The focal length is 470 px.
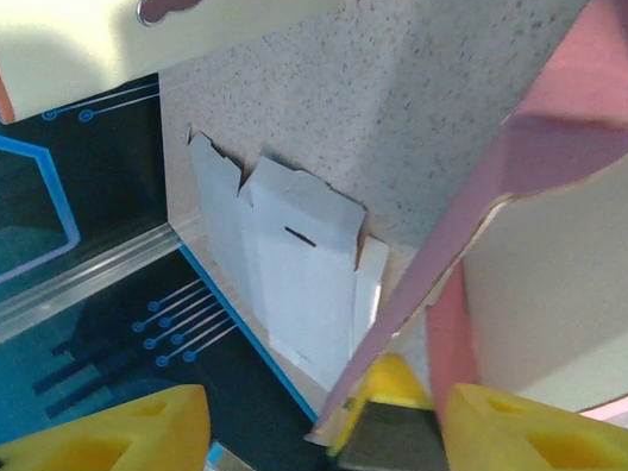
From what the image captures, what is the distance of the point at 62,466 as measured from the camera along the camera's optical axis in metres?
0.068

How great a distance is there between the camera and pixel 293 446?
731 mm

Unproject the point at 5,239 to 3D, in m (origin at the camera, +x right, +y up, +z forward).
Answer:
(-0.422, -0.006, 0.636)

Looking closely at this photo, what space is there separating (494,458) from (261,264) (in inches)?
17.89

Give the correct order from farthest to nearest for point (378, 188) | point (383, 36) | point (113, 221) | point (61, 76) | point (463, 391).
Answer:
point (113, 221) > point (378, 188) > point (383, 36) > point (61, 76) > point (463, 391)

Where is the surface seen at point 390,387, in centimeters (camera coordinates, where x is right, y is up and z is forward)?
(3.9, -7.7, 23.5)

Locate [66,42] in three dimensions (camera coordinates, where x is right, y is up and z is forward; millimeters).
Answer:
(-102, 79, 191)

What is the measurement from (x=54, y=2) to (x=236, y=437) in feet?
2.223

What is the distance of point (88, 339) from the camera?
752 mm

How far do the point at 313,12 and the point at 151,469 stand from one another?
10.98 inches

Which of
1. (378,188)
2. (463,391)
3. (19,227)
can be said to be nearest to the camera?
(463,391)

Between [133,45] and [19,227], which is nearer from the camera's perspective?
[133,45]

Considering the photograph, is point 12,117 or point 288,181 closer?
point 12,117

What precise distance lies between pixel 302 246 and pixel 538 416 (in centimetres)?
36.6

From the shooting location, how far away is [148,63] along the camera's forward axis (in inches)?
9.02

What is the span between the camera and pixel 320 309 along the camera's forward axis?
1.542 ft

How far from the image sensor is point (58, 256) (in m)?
0.731

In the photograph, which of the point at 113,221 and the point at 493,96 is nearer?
the point at 493,96

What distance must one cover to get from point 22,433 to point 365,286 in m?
0.584

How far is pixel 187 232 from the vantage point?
758mm

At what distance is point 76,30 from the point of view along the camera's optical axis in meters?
0.190

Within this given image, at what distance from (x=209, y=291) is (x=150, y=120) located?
33.0cm

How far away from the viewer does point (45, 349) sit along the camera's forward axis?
28.72 inches
